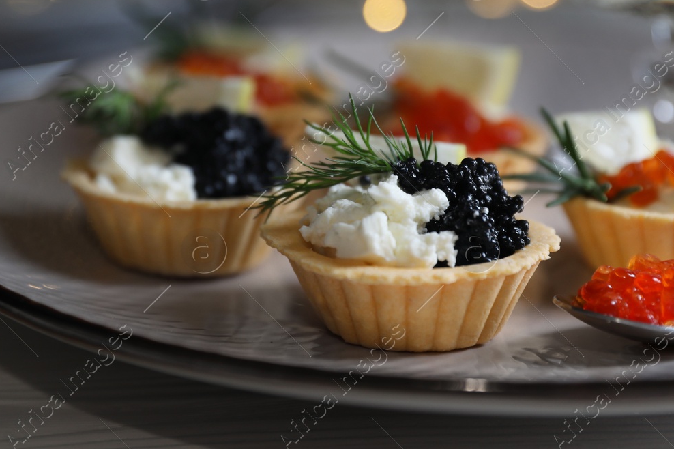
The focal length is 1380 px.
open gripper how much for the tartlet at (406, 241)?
About 4.6 cm.
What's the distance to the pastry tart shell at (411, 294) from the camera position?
About 22.8 cm.
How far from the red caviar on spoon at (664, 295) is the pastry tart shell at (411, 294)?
About 4.3 cm.
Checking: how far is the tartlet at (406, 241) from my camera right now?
About 23.1 cm.
